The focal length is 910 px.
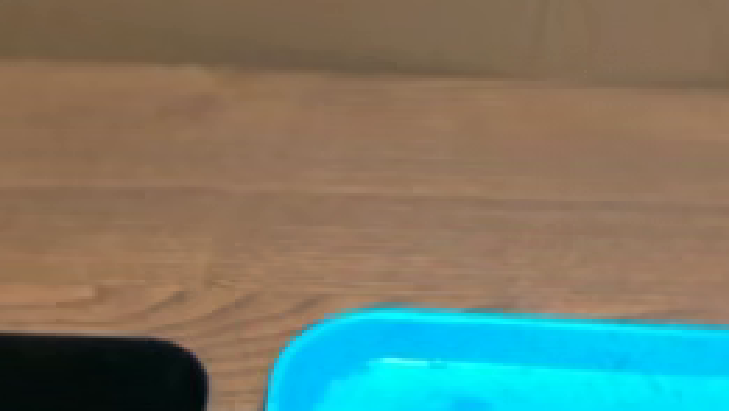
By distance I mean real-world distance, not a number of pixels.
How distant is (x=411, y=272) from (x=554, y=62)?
262mm

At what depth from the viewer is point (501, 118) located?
0.568m

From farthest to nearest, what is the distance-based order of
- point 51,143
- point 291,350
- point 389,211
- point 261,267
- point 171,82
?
point 171,82
point 51,143
point 389,211
point 261,267
point 291,350

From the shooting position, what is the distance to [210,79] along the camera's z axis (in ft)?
1.948

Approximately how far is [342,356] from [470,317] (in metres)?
0.055

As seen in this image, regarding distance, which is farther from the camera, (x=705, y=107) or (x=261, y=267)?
(x=705, y=107)

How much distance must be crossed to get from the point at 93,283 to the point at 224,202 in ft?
0.293

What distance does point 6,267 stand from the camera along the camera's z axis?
0.407 m

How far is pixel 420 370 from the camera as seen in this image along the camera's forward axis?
359mm

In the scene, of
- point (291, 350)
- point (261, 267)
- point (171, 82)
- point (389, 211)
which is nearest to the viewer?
point (291, 350)

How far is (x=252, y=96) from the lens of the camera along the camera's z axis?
1.890ft

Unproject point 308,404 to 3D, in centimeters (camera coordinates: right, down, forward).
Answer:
(-2.1, 7.3, 33.7)

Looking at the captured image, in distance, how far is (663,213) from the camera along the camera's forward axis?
482 millimetres

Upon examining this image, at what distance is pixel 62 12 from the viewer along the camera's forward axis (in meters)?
0.601

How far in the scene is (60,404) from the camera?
312 millimetres

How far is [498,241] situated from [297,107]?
178mm

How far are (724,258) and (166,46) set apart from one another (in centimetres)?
37.7

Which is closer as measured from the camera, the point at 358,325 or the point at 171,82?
the point at 358,325

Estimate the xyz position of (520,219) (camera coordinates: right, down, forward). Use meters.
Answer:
(0.079, 0.007, 0.467)

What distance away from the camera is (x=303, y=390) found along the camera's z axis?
1.109 feet

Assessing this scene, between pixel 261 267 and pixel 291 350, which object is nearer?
pixel 291 350

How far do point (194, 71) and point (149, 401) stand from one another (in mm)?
336

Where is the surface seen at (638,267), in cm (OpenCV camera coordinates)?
(13.0, 2.9, 43.8)
